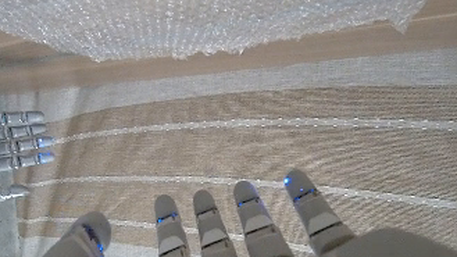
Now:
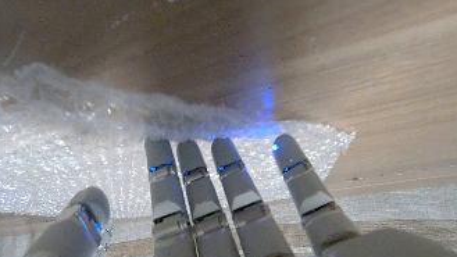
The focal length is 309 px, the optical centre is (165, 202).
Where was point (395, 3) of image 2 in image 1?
out of view
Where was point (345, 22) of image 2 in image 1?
out of view
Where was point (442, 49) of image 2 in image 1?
out of view
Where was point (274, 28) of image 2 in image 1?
out of view
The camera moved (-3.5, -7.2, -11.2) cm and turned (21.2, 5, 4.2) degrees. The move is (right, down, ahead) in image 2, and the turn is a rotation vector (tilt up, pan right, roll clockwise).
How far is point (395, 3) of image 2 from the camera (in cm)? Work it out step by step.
In image 1: out of view, so can't triangulate
Estimated depth ≈ 7.7 cm
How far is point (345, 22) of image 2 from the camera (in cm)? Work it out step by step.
In image 1: out of view, so can't triangulate
Estimated depth ≈ 8.3 cm
